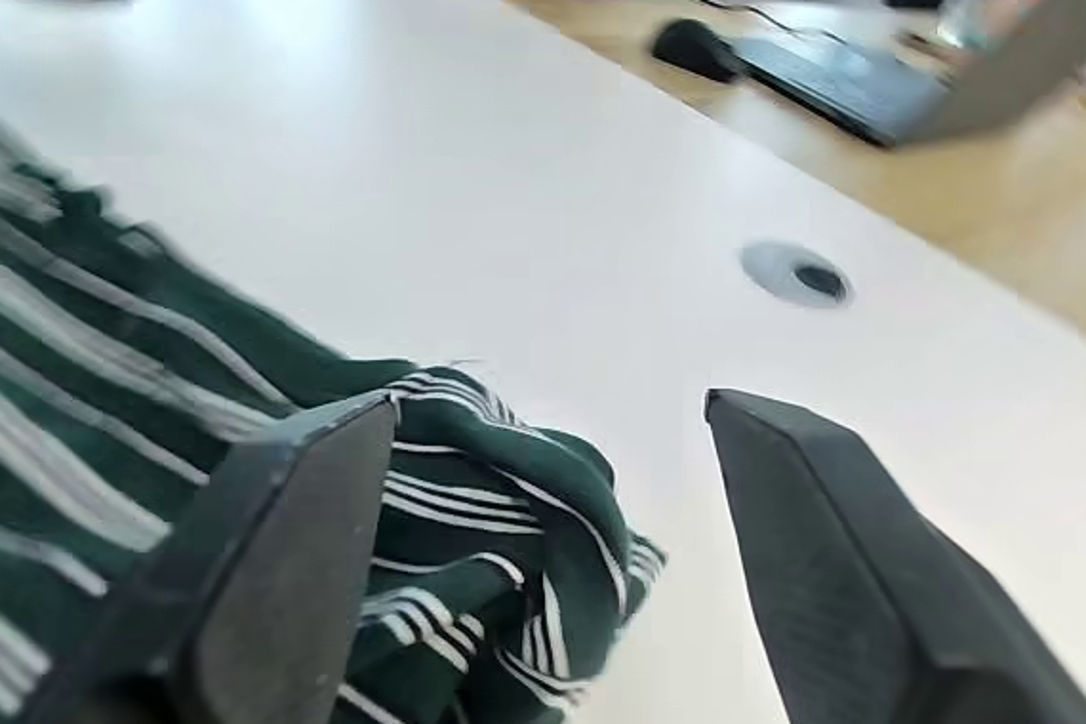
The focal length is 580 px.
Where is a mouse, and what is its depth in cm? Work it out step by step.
Location: (692, 44)
Endpoints: (691, 73), (708, 29)
Apparent size = sqrt((708 - 691)**2 + (73 - 29)**2) = 47 px
Real size ~ 4.3 cm
Depth = focal length * real size / apparent size = 580 * 4.3 / 47 = 53.1 cm
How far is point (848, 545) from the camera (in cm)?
5.9
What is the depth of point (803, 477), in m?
0.068
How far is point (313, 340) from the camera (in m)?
0.198
